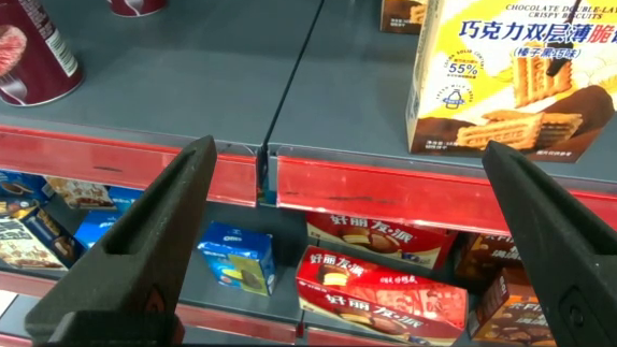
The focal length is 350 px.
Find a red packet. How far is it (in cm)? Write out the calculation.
Pixel: (384, 288)
Opposite edges: (297, 276), (466, 324)
Apparent size = sqrt((466 - 297)^2 + (324 - 276)^2) = 176 px
Actual size ≈ 24.3 cm
Distance from the camera = focal length * actual size / apparent size = 350 * 24.3 / 176 = 48.3 cm
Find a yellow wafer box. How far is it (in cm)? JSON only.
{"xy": [524, 58], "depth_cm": 19.4}
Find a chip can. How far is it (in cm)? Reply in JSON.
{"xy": [23, 41], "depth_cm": 26.8}
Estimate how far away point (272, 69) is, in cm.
33.2
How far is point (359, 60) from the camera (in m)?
0.341
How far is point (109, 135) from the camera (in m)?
0.283
